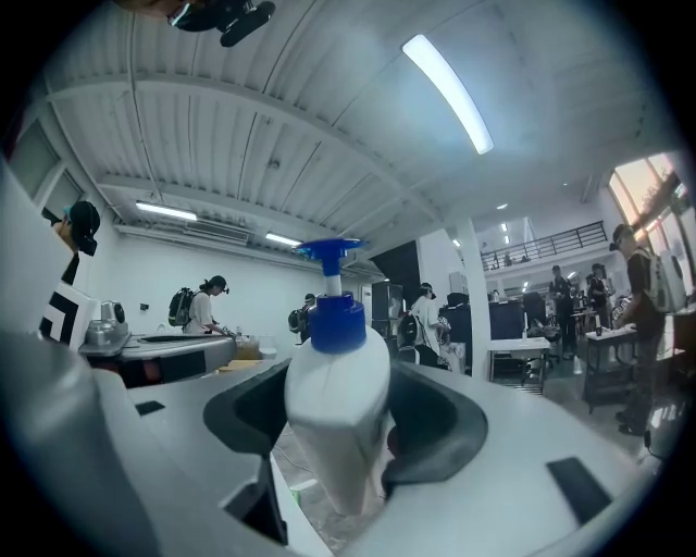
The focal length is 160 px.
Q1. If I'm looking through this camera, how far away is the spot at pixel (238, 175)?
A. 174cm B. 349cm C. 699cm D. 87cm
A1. A. 174cm

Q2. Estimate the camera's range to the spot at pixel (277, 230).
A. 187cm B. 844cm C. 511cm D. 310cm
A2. D. 310cm

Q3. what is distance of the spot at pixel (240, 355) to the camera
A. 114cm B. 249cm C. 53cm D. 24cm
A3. B. 249cm

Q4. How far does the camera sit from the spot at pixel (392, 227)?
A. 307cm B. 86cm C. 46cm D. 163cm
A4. A. 307cm

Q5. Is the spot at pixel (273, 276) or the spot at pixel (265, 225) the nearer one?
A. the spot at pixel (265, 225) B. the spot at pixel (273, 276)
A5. A. the spot at pixel (265, 225)

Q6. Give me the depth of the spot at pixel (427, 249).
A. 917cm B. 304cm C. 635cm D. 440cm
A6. B. 304cm

